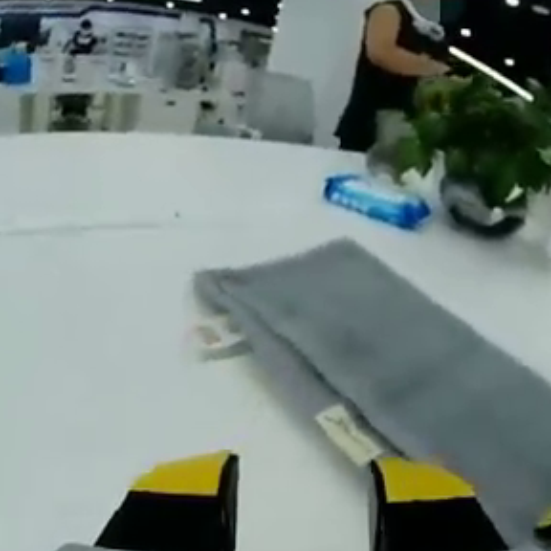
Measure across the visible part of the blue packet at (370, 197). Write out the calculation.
Real size ≈ 17.2 cm
Edge pixels: (325, 181), (424, 217)
Apparent size = √((424 − 325)² + (217 − 181)²) = 105 px
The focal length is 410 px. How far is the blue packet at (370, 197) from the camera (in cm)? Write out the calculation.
Distance = focal length × real size / apparent size = 410 × 17.2 / 105 = 67.2 cm
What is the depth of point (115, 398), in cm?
20.1
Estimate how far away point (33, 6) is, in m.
3.68
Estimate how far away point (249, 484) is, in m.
0.17
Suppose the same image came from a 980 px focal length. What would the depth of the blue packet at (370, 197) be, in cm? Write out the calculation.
Distance = focal length × real size / apparent size = 980 × 17.2 / 105 = 160.5 cm
